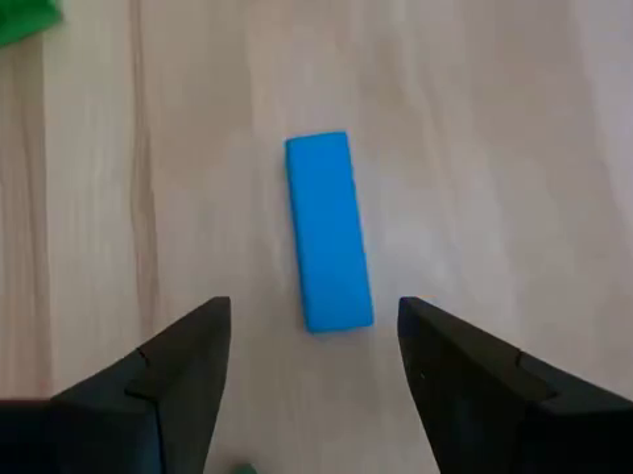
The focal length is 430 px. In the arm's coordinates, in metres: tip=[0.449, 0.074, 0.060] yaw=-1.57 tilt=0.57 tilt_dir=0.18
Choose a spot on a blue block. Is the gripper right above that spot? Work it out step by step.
Blue block: pixel (322, 192)
Going straight down, the gripper lands at: (319, 315)
Offset right in the picture ≈ 0.001 m
Offset up in the picture ≈ 0.046 m
Picture right, in the arm's axes = (cos(yaw), sin(yaw)) = (cos(-1.57), sin(-1.57)) = (0.001, -1.000)
Picture up, in the arm's axes = (-sin(yaw), cos(yaw)) = (1.000, 0.001)
Move = offset right * picture right + offset up * picture up = 0.001 * (0.001, -1.000) + 0.046 * (1.000, 0.001) = (0.046, -0.001) m
Goal = tip + move = (0.449, 0.074) + (0.046, -0.001) = (0.495, 0.073) m
Distance to move = sqrt(0.046^2 + (-0.001)^2) = 0.046 m
Lined up (within 0.02 m)? 0.046 >= 0.02, so no
